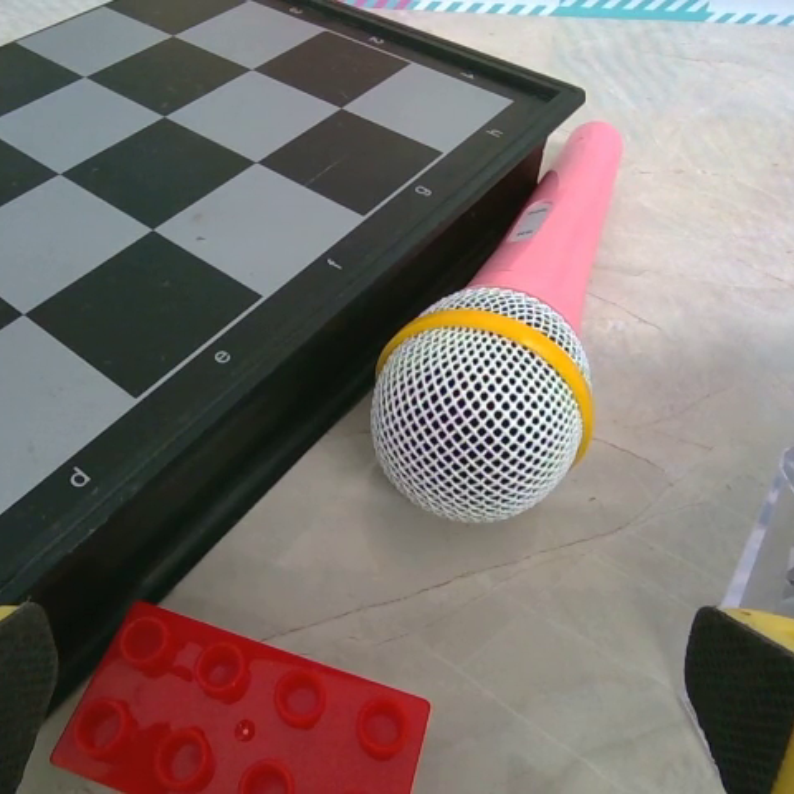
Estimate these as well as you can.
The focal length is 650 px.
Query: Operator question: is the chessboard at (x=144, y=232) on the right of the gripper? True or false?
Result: false
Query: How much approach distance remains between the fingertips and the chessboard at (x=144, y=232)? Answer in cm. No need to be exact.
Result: ~10 cm
